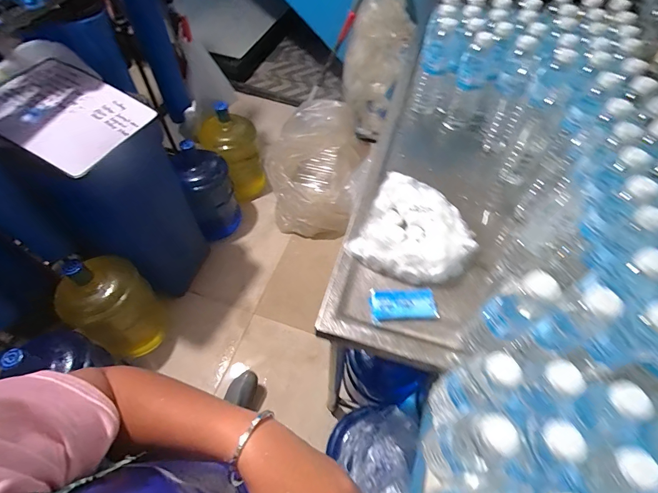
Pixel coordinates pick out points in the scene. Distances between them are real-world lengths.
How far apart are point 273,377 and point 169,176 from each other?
2.744 ft

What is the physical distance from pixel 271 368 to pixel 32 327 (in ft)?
2.678

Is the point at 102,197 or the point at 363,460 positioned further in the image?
the point at 102,197

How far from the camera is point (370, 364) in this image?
1041 millimetres

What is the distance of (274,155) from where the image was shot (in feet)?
5.742

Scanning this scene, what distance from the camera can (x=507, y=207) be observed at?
752mm

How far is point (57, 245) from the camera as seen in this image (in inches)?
48.18

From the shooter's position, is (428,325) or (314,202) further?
(314,202)

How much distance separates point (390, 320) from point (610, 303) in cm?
28.8

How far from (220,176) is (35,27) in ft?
2.326

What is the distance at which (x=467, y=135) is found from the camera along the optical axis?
0.910 m

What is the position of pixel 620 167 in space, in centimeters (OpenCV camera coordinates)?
(43.7, -11.8, 53.3)

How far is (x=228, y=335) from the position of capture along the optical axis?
1471 millimetres

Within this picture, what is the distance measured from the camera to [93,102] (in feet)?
3.262

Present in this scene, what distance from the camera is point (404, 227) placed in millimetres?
687

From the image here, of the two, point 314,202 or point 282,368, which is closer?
point 282,368

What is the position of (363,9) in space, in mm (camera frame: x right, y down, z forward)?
(167, -1135, 1689)

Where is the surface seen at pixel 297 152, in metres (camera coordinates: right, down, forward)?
(-0.148, -0.446, 1.679)

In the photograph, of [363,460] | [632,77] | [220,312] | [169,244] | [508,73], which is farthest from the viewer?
[220,312]

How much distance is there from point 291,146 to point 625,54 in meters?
1.250

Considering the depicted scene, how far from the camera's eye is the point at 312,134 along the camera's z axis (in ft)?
5.344

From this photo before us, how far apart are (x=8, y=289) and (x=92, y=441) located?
109.8 centimetres

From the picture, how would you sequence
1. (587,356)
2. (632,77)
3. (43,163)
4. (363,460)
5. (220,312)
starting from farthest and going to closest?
1. (220,312)
2. (43,163)
3. (363,460)
4. (632,77)
5. (587,356)
